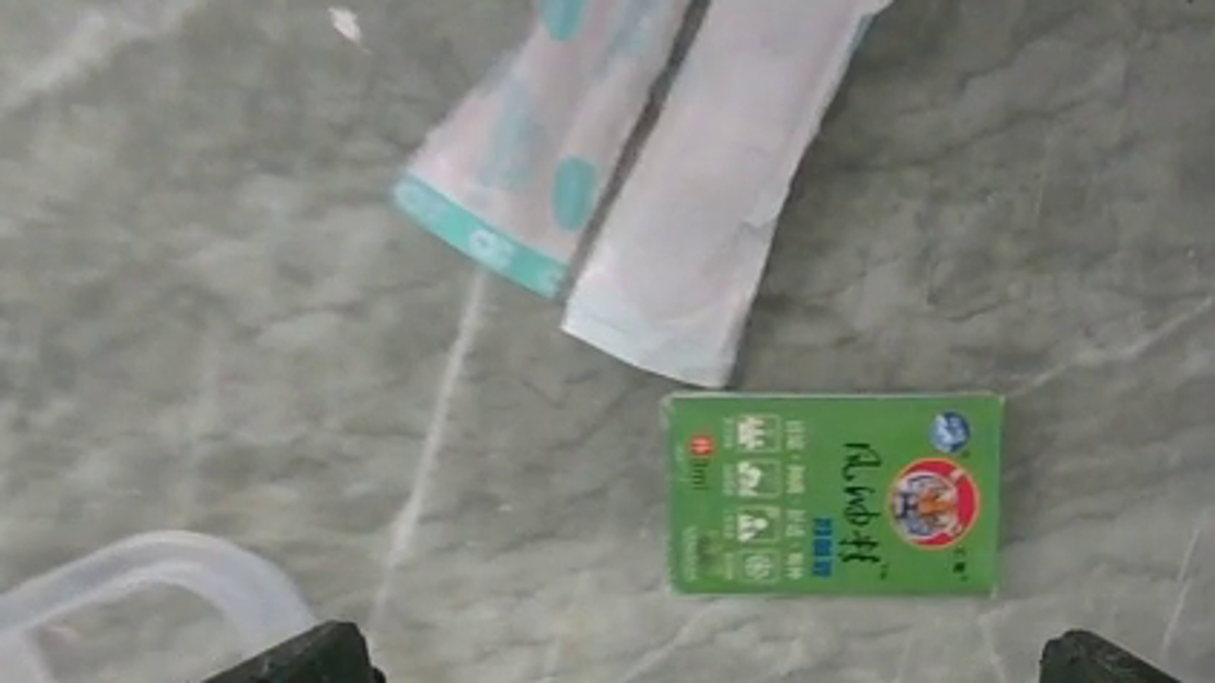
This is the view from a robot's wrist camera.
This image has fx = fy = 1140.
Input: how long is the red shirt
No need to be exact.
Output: This photo doesn't show any red shirt.
Input: Width of the green packet please. No need to be exact.
Output: 4 centimeters
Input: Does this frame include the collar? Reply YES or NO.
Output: NO
